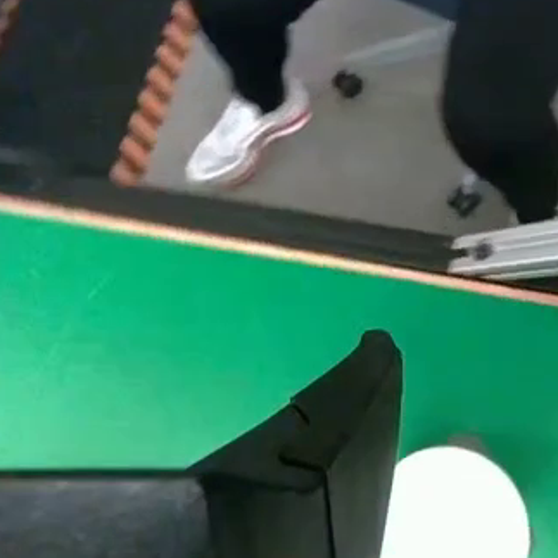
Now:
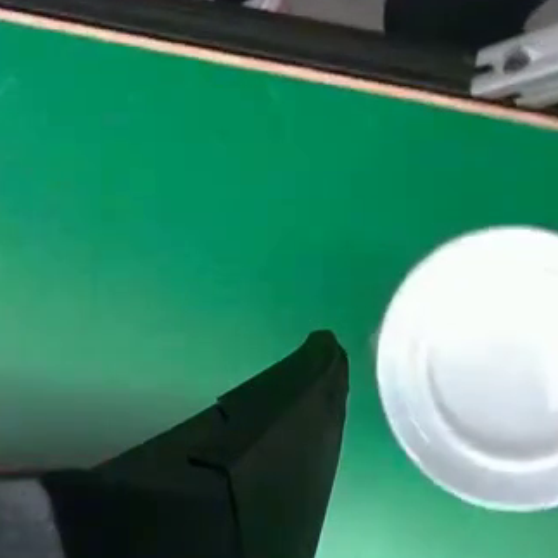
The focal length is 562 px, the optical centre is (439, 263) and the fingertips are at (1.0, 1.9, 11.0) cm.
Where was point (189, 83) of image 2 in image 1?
[242, 270]
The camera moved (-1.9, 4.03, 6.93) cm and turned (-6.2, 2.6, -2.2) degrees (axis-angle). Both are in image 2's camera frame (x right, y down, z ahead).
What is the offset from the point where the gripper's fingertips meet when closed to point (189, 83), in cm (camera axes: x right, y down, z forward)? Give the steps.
In image 1: (242, 270)
Lens distortion: small
Without the rotation = (242, 270) rotated by (6.2, -2.6, 2.2) degrees = (213, 200)
Shift in y = 200 − 83 = 117 px
Pixels from centre = 200 − 263 = -63 px
Depth = (focal length × move down − pixels from centre × move ahead) / shift = (562 × 4.03 − (-63) × 6.93) / 117 = (2264.86 − (-436.59)) / 117 = 2701.45 / 117 = 23.1 cm
Right of the camera ≈ -10.4 cm
Down from the camera ≈ -7.5 cm
From the fingertips = (right, down, depth) − fingertips = (-10.4, -7.5, 23.1) − (1.0, 1.9, 11.0) = (-11.4, -9.4, 12.1) cm
Between the fingers? no
